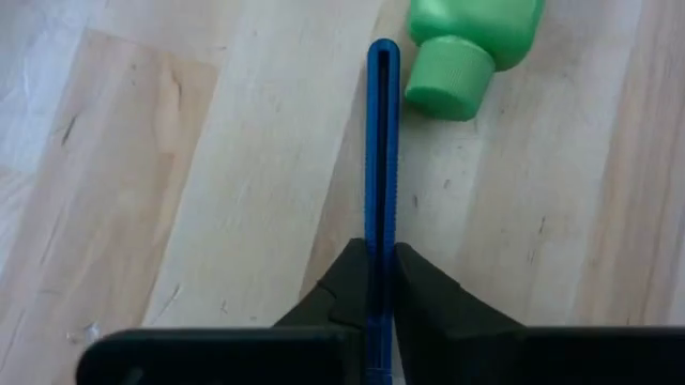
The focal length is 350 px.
I'm wondering how far the thin dark blue razor stick @ <382, 139> is from the bright green bottle @ <465, 43>.
=> approx. 1.2 inches
The bright green bottle @ <465, 43>: more than 8 inches from the lens or not? Reply YES or NO.
=> NO
Not the pixel distance, the real one: how far is the spot at pixel <431, 297> from the spot at pixel <116, 85>?
=> approx. 4.1 inches
How far into the scene is the spot at pixel <27, 287>, counting from the camera?
=> approx. 3.8 inches
What's nearer the camera in this picture, the spot at pixel <431, 297> or the thin dark blue razor stick @ <382, 139>?
=> the spot at pixel <431, 297>
What's the distance to the spot at pixel <59, 21> from the camera position?
=> approx. 3.9 inches
Distance of the spot at pixel <288, 101> from the lens?
=> approx. 4.0 inches
